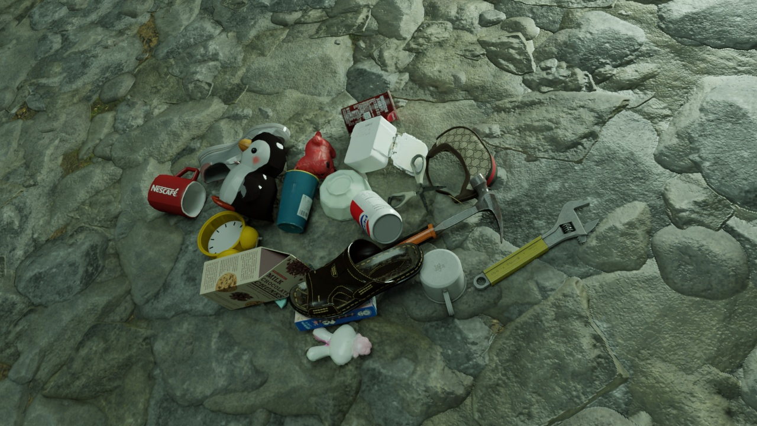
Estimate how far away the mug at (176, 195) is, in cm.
125.9
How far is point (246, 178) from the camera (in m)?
1.104
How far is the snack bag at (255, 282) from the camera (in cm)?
105.9
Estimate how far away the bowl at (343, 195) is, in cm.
116.2
